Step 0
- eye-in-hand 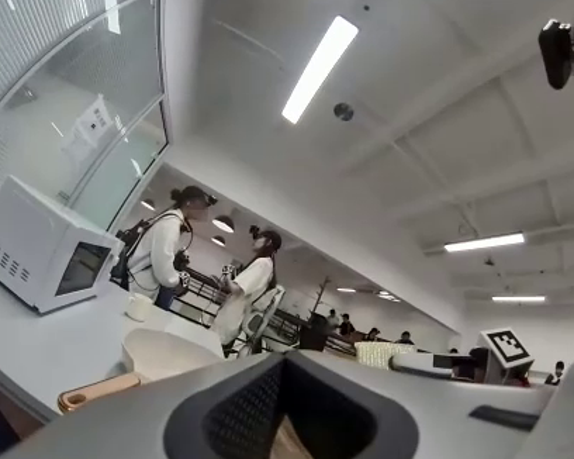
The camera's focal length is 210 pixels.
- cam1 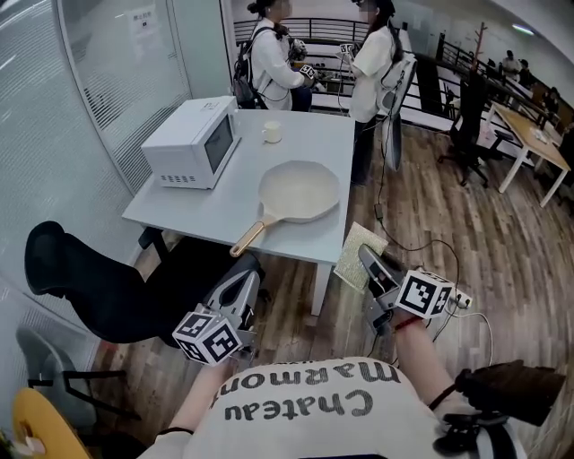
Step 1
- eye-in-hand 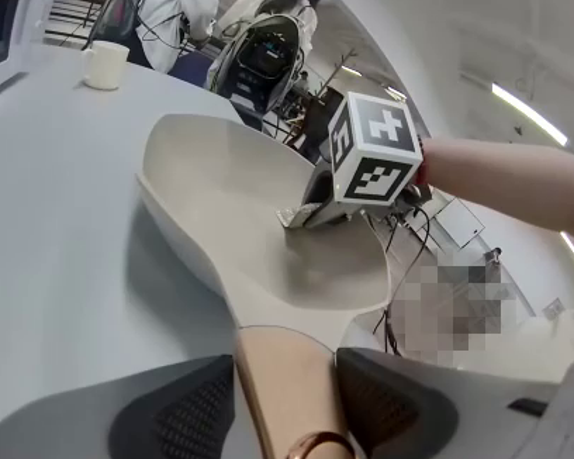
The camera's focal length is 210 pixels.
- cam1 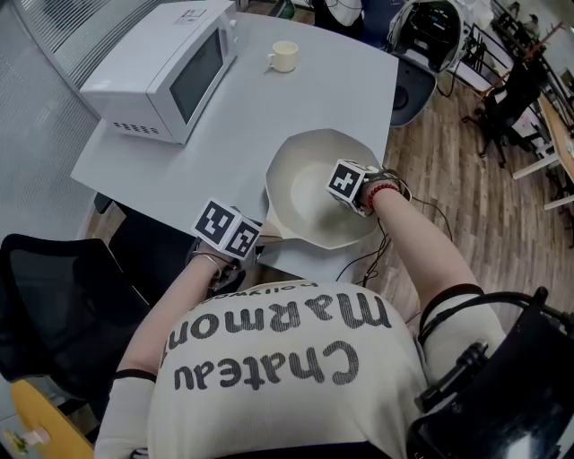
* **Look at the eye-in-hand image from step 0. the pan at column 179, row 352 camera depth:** 53 centimetres
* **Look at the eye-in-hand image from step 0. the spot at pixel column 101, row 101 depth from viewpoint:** 114 centimetres
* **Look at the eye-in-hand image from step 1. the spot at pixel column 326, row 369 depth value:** 8 centimetres
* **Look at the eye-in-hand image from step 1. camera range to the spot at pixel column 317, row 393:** 7 centimetres
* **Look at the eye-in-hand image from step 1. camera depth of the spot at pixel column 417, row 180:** 25 centimetres
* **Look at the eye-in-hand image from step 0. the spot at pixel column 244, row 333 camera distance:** 126 centimetres
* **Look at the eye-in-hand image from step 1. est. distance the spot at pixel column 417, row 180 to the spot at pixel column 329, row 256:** 15 centimetres
